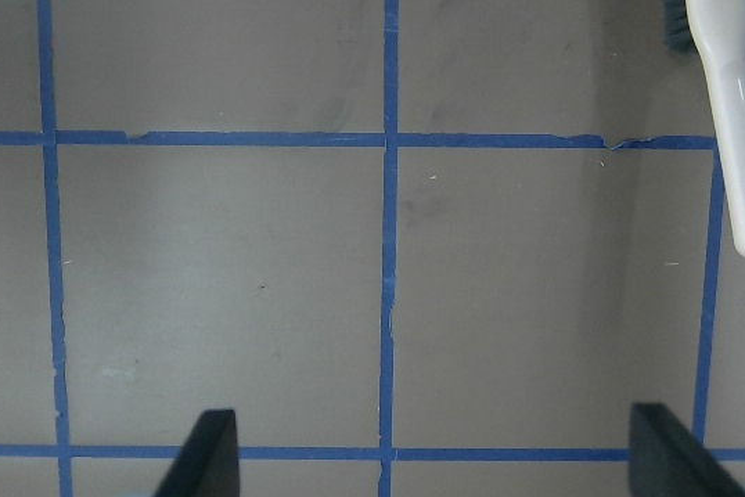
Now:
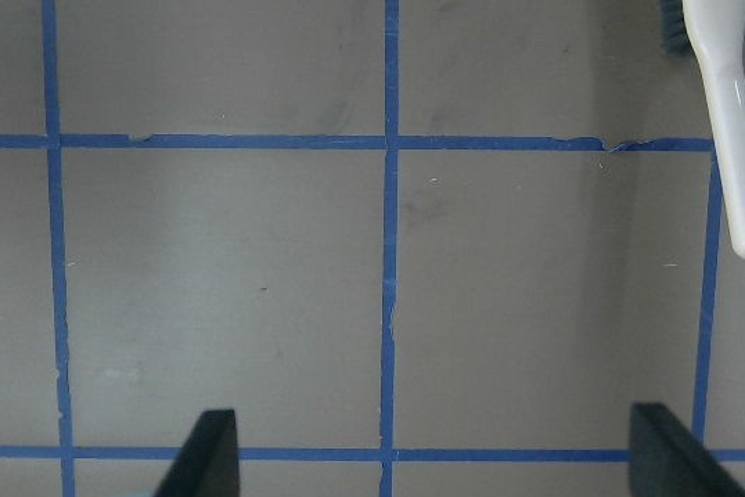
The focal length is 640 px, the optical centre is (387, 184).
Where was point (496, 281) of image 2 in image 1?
[496, 280]
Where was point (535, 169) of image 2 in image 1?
[535, 167]
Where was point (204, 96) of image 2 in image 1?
[201, 92]
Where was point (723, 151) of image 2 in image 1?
[726, 149]
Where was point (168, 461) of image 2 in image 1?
[167, 460]
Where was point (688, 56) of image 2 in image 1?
[691, 53]
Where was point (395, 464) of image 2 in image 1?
[394, 463]
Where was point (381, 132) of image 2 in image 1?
[380, 129]
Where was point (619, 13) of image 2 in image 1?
[621, 9]
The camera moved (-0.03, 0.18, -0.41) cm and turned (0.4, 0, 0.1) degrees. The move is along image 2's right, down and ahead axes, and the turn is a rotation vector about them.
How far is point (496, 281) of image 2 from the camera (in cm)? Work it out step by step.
Match in image 1: (496, 280)
Lens distortion: small
Without the rotation = (496, 280) rotated by (-0.4, 0, -0.1) degrees = (496, 284)
Parallax in y = 284 - 281 = 3 px, too small to triangulate
Depth by eye ≈ 47.9 cm
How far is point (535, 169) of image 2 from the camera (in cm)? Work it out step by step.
Match in image 1: (535, 167)
Lens distortion: small
Without the rotation = (535, 167) rotated by (-0.4, 0, -0.1) degrees = (535, 171)
Parallax in y = 171 - 169 = 2 px, too small to triangulate
Depth by eye ≈ 47.0 cm
